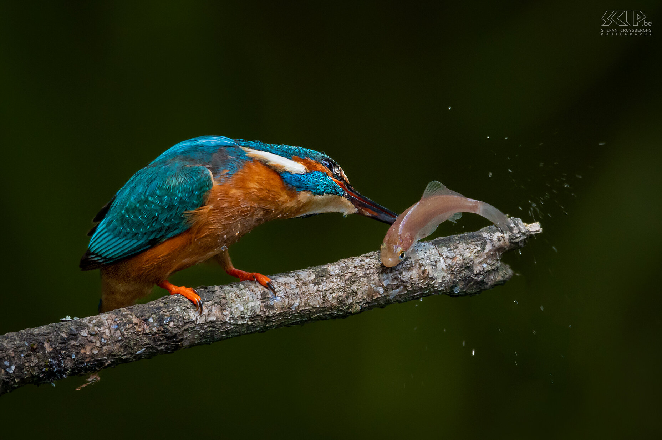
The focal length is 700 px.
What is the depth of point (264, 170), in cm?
36.1
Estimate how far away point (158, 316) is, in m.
0.316
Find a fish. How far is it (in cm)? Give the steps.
Location: (432, 219)
Opposite edges: (381, 244), (483, 202)
Size in pixels = sqrt((483 - 381)^2 + (244 - 202)^2) = 110 px
Physical size ≈ 5.7 cm
Distance from the camera = focal length * physical size / size in pixels = 700 * 5.7 / 110 = 36.3 cm
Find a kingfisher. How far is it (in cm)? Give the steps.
Location: (207, 212)
Opposite edges: (80, 263), (340, 167)
Size in pixels = sqrt((340 - 80)^2 + (263 - 167)^2) = 277 px
Physical size ≈ 14.2 cm
Distance from the camera = focal length * physical size / size in pixels = 700 * 14.2 / 277 = 35.9 cm
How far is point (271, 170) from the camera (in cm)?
36.3
